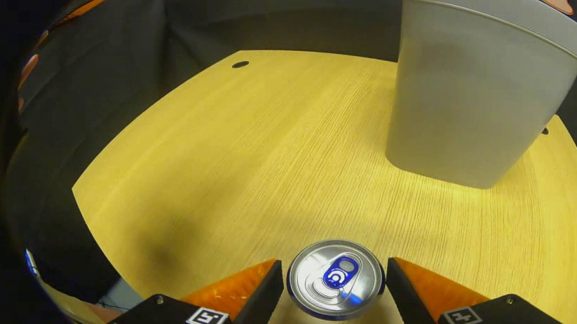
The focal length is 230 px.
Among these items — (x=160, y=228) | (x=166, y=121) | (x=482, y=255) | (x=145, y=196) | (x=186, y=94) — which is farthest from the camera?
(x=186, y=94)

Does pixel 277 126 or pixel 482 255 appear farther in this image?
pixel 277 126

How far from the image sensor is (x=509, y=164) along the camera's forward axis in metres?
0.165

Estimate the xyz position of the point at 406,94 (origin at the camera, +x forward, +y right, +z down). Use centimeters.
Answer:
(19.1, 11.4, -7.9)

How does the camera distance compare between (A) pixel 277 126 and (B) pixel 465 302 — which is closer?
(B) pixel 465 302

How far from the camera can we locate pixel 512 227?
0.533ft

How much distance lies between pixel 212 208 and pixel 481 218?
345 millimetres

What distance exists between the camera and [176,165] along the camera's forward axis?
0.346 m

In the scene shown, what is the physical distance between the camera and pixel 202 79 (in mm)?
582

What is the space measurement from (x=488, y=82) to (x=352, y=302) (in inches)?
8.63

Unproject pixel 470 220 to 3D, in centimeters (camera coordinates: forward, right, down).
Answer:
(19.2, 21.3, 8.1)

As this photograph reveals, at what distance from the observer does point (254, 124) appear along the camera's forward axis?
1.231 ft

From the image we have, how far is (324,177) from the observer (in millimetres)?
277

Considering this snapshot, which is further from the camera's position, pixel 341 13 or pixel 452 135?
pixel 341 13

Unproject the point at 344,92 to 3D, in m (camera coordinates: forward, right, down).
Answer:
(0.405, 0.104, -0.156)

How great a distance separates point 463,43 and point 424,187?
0.200 meters

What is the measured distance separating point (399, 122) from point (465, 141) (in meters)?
0.080

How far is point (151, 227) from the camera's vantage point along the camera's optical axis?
27.2 cm

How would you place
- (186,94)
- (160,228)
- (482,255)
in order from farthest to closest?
(186,94)
(160,228)
(482,255)

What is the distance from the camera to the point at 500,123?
0.454 ft

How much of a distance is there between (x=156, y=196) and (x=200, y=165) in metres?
0.096

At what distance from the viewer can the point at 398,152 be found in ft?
0.826

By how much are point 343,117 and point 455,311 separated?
1.112ft
